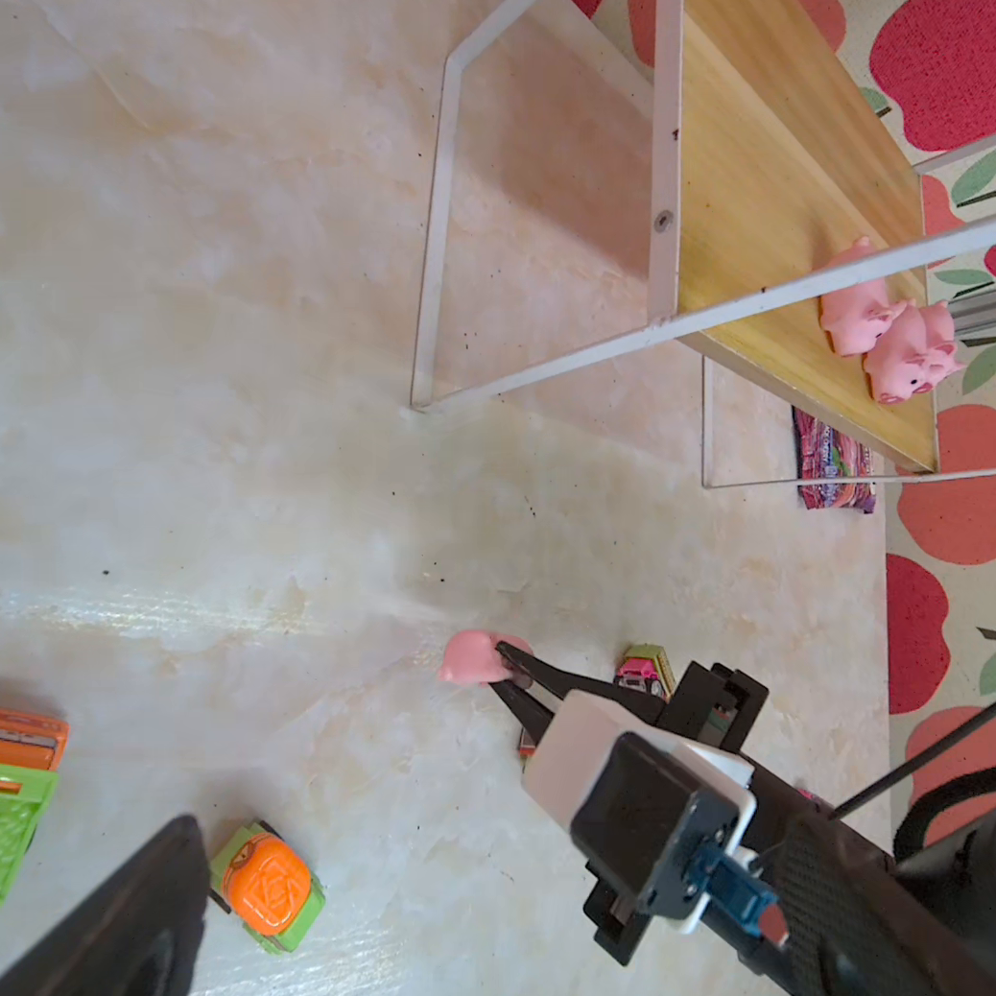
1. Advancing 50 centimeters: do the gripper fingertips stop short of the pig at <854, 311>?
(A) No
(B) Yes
A
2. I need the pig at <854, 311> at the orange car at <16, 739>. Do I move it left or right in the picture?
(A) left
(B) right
A
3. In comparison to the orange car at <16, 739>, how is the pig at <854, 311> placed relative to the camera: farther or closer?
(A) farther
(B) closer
A
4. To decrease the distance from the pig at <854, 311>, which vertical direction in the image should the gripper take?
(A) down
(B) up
B
